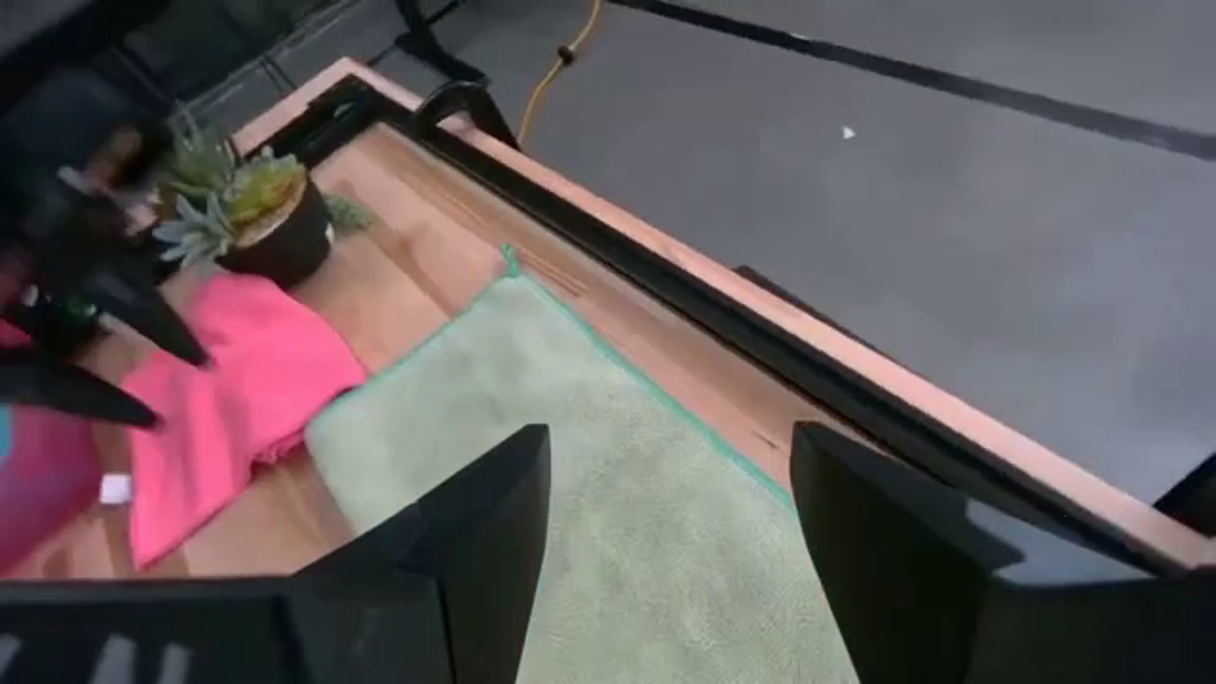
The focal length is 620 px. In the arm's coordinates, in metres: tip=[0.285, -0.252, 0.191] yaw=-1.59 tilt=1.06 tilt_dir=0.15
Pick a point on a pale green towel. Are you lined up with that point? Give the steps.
Pale green towel: at (681, 595)
Where the gripper would land if lowered vertically: (779, 672)
Offset right in the picture ≈ -0.040 m
Offset up in the picture ≈ 0.034 m
Picture right, in the arm's axes = (cos(yaw), sin(yaw)) = (cos(-1.59), sin(-1.59)) = (-0.019, -1.000)
Picture up, in the arm's axes = (-sin(yaw), cos(yaw)) = (1.000, -0.019)
Move = offset right × picture right + offset up × picture up = -0.040 × (-0.019, -1.000) + 0.034 × (1.000, -0.019) = (0.035, 0.039) m
Target = tip + move = (0.285, -0.252) + (0.035, 0.039) = (0.320, -0.213) m
Length of the move = √(0.035² + 0.039²) = 0.052 m
Lined up (within 0.02 m)? 0.052 ≥ 0.02, so no
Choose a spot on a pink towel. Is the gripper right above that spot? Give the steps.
Pink towel: at (234, 407)
Where the gripper would land if lowered vertically: (779, 672)
Offset right in the picture ≈ -0.336 m
Offset up in the picture ≈ 0.172 m
Picture right, in the arm's axes = (cos(yaw), sin(yaw)) = (cos(-1.59), sin(-1.59)) = (-0.019, -1.000)
Picture up, in the arm's axes = (-sin(yaw), cos(yaw)) = (1.000, -0.019)
Move = offset right × picture right + offset up × picture up = -0.336 × (-0.019, -1.000) + 0.172 × (1.000, -0.019) = (0.178, 0.333) m
Target = tip + move = (0.285, -0.252) + (0.178, 0.333) = (0.463, 0.081) m
Length of the move = √(0.178² + 0.333²) = 0.378 m
Lined up (within 0.02 m)? 0.378 ≥ 0.02, so no
